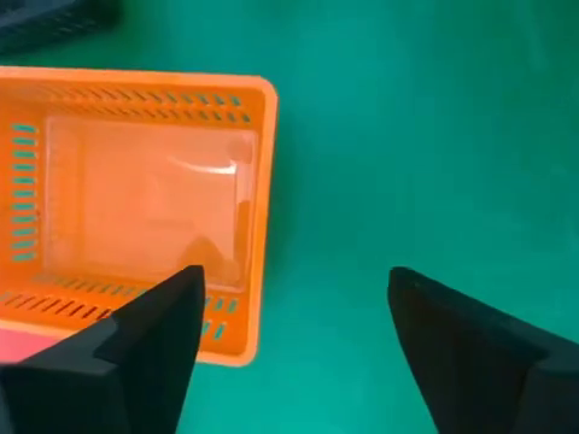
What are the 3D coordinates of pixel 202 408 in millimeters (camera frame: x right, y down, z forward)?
(-49, 106, 212)

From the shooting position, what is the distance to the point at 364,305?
198 mm

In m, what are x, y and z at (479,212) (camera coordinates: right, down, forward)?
(0.089, -0.002, 0.190)

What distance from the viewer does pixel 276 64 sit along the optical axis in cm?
19.2

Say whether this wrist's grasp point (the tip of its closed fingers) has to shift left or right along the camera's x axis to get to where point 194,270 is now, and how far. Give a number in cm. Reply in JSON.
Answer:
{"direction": "left", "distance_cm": 2.8}

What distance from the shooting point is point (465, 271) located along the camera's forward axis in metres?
0.193

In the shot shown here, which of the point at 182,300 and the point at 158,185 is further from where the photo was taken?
the point at 158,185

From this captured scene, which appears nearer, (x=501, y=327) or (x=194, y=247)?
(x=501, y=327)

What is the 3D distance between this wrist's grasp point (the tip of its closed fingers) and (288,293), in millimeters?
92

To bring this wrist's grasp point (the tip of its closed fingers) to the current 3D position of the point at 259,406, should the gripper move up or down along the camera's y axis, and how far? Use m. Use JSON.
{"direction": "down", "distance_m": 0.082}

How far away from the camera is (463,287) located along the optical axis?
7.62 inches

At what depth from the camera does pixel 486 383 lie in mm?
70

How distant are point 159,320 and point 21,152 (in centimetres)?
17.3

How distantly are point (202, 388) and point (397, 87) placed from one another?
18.6 cm

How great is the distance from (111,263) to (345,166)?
0.134 m

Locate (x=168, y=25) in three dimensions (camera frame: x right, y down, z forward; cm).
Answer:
(-6.2, -9.7, 19.5)

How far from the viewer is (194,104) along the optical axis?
161 mm

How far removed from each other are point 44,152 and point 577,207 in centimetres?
26.8

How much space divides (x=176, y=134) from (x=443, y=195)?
0.443 feet

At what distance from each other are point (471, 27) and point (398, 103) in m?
0.045

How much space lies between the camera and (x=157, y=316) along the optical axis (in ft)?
0.240

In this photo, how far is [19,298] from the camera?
176 millimetres

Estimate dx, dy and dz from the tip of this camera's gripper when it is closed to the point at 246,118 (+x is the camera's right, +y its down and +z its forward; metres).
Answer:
(-0.022, -0.064, 0.065)

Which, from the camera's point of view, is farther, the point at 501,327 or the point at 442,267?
the point at 442,267

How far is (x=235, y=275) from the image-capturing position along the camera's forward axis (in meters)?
0.200
